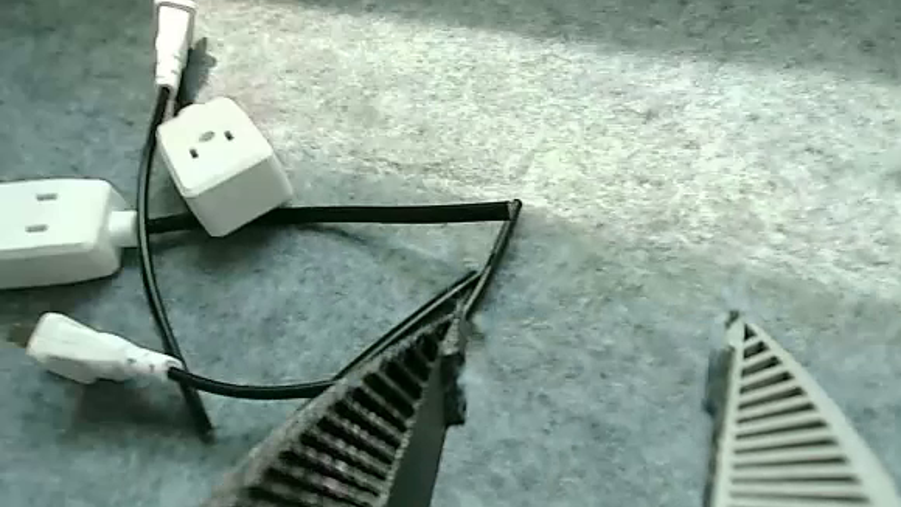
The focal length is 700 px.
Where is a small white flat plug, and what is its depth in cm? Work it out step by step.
Location: (87, 350)
Edges: (32, 334), (145, 377)
Size in the image = √((145 - 32)² + (377 - 334)²) = 121 px
Actual size ≈ 3.4 cm
Depth = focal length × actual size / size in the image = 700 × 3.4 / 121 = 19.7 cm
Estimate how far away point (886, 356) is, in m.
0.180
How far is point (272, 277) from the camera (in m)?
0.215
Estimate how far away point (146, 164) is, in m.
0.239
